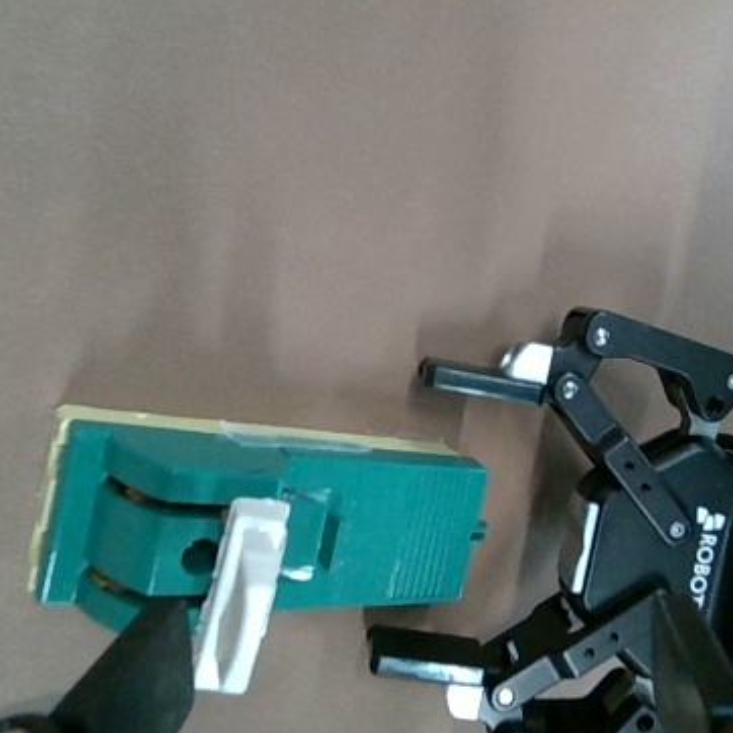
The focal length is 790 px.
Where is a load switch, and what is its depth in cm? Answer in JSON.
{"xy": [270, 535], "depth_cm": 17.4}
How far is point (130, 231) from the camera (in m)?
0.207
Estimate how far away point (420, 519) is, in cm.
23.3
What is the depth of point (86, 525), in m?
0.190
